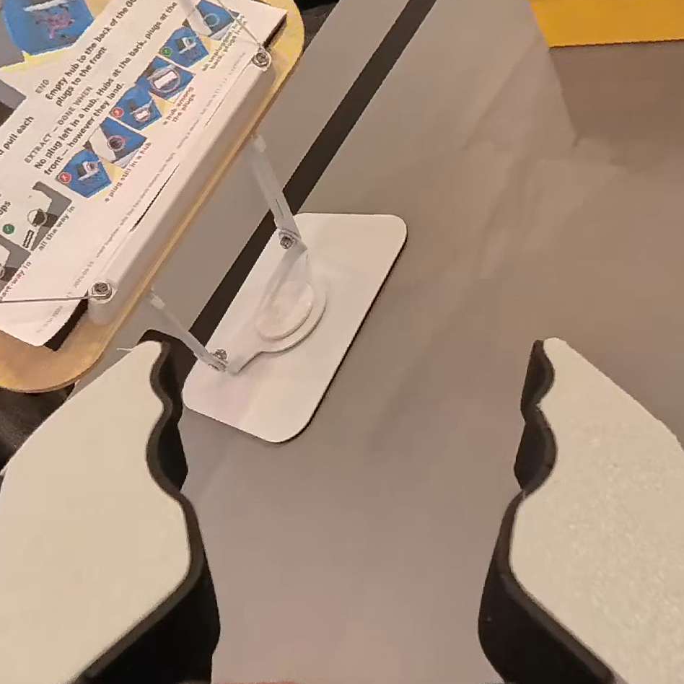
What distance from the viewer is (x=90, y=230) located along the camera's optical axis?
1.205ft

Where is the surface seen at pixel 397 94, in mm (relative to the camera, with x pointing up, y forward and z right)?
(257, 634, 60)

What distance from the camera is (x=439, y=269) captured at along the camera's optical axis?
0.47m

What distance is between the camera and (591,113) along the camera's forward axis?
46.9 centimetres

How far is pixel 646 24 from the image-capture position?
0.46 meters

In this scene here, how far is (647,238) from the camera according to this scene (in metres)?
0.38

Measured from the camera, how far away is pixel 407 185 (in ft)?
1.78

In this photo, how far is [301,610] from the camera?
36.8 cm

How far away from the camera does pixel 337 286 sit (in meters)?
0.52

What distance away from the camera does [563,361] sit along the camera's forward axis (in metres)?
0.11
